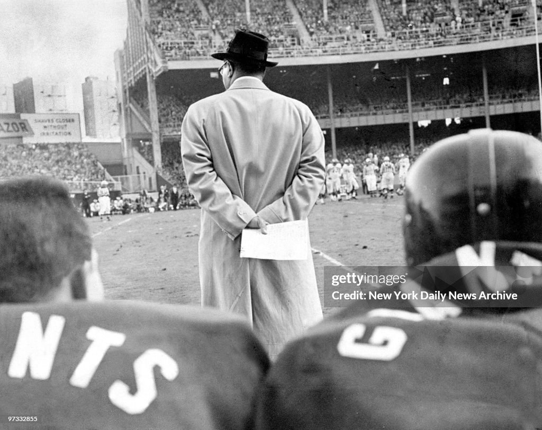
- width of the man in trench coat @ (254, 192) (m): 0.52
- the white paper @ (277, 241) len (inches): 11
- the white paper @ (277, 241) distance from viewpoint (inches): 145
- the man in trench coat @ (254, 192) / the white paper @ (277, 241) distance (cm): 23
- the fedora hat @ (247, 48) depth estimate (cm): 379
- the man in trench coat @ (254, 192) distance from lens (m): 3.76
